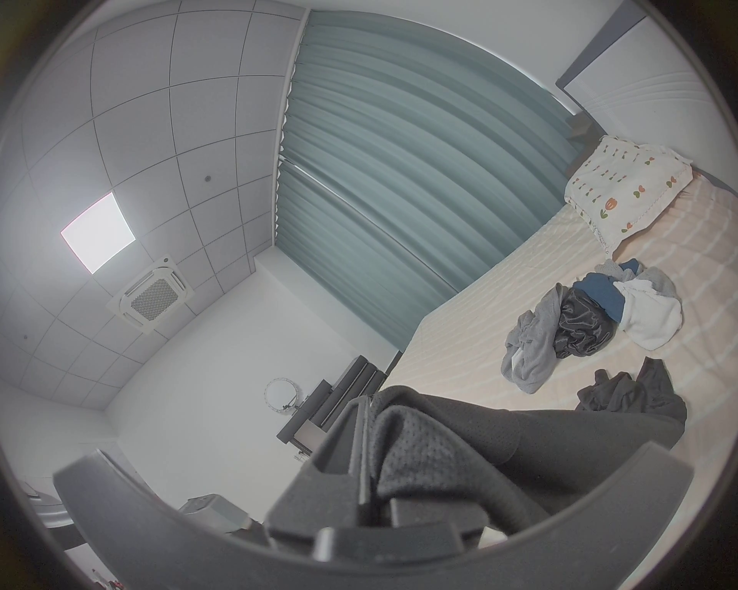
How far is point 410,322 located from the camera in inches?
102.74

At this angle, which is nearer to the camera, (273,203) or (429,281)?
(429,281)

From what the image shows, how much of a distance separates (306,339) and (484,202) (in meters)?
2.950

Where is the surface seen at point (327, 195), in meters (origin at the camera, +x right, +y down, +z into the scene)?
(-0.456, -1.110, 2.044)

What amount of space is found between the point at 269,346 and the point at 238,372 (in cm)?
62.1

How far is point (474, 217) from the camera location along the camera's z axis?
4.580ft

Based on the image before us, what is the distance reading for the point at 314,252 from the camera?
2828mm

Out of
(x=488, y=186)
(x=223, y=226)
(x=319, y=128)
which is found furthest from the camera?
(x=223, y=226)

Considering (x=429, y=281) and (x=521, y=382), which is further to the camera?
(x=429, y=281)

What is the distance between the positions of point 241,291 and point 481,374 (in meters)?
3.580

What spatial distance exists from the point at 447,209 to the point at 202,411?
3.941 m

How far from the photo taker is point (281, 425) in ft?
7.948

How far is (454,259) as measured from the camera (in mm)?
1725

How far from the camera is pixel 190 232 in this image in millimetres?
1703

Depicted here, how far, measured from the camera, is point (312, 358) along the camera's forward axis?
299.4 cm

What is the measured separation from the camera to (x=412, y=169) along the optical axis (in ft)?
4.662

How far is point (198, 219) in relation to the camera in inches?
66.82

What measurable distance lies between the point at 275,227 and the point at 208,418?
3.133m

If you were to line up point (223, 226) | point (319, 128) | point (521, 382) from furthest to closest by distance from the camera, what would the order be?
point (223, 226) → point (319, 128) → point (521, 382)

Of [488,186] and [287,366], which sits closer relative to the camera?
[488,186]

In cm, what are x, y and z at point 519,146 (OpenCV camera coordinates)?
(98.6, -97.1, 90.8)

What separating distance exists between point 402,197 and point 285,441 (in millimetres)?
3070

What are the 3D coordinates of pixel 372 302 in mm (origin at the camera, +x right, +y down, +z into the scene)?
(55, 105, 2815)
